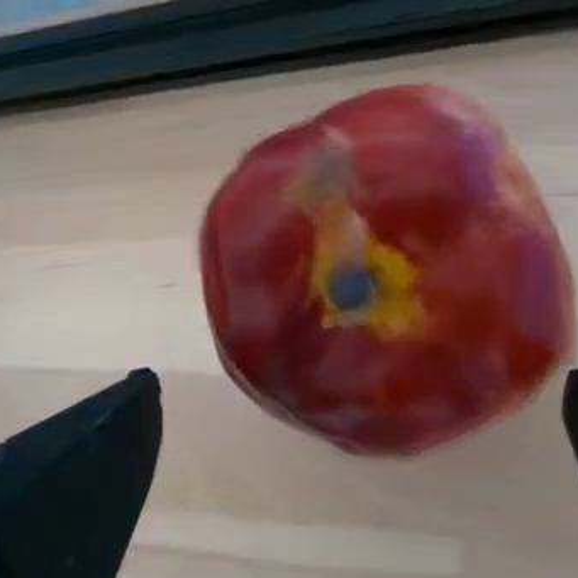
**Give the two-axis move, ignoring depth, that centers the gripper on the red apple. Report lengths in meters.**
Right by 0.003 m, up by 0.026 m.

**Depth estimate for the red apple, please. Report lengths in meters.**
Around 0.091 m.

